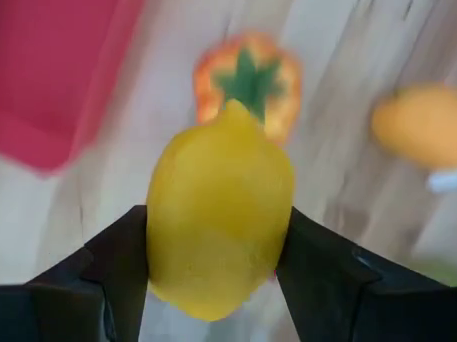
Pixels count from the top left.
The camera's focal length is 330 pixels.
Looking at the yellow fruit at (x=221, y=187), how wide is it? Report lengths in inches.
1.6 inches or so.
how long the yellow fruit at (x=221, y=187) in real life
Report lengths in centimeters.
Probably 6.4 centimeters.
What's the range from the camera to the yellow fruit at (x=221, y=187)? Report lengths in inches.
Maybe 3.4 inches.
